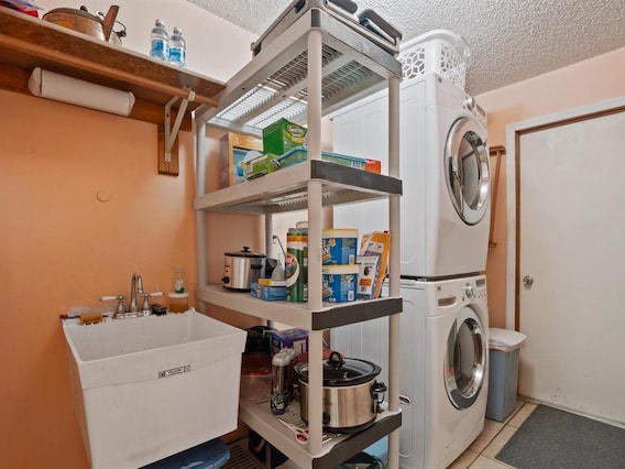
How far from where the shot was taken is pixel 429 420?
4.87 ft

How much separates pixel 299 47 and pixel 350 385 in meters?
1.12

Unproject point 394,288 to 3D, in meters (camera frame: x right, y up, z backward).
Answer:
(0.31, -0.20, -1.23)

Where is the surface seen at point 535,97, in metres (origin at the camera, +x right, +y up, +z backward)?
(1.70, 1.04, -2.51)

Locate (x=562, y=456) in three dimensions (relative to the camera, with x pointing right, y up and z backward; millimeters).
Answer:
(1344, -1191, -1765)

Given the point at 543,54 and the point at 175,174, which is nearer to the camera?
the point at 175,174

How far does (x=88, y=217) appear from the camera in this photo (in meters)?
1.33

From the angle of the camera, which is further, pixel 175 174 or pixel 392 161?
pixel 175 174

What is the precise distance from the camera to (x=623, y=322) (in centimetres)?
213

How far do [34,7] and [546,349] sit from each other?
3340 millimetres

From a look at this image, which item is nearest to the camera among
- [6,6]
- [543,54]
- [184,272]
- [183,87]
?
[6,6]

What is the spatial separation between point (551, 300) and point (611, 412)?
0.76 metres

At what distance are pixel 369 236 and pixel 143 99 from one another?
3.80 feet

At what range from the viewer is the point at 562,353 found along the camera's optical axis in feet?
7.75

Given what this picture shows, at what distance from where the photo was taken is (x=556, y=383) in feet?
7.80

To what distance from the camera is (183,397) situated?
38.8 inches

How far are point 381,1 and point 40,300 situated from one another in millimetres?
2079

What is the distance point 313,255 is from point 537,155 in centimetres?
239

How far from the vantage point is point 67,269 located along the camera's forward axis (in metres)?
1.28

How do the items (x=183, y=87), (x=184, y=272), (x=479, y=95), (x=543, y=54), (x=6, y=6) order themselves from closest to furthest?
1. (x=6, y=6)
2. (x=183, y=87)
3. (x=184, y=272)
4. (x=543, y=54)
5. (x=479, y=95)

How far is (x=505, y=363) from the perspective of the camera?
83.0 inches

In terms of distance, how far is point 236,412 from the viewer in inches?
43.8

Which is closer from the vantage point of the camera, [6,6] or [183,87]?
[6,6]
